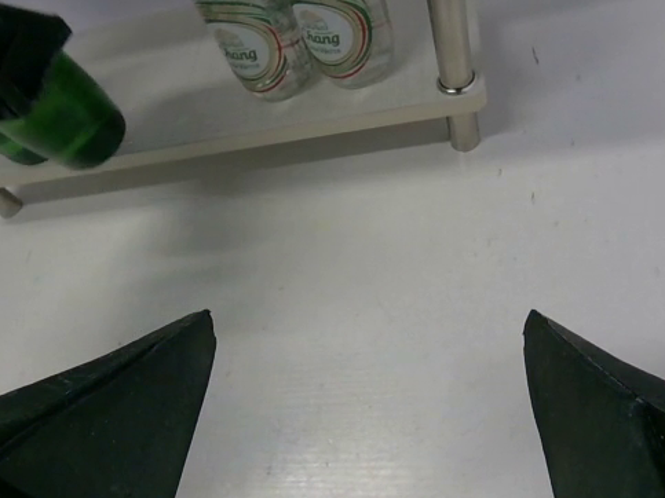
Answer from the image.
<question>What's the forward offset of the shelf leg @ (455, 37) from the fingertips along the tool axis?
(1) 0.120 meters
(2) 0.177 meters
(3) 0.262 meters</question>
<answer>3</answer>
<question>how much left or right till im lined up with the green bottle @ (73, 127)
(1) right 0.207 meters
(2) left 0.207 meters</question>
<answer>2</answer>
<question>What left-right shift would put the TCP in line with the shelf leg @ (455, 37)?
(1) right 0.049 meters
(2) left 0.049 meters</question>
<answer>1</answer>
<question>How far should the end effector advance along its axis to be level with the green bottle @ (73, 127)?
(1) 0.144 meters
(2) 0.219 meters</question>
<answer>2</answer>
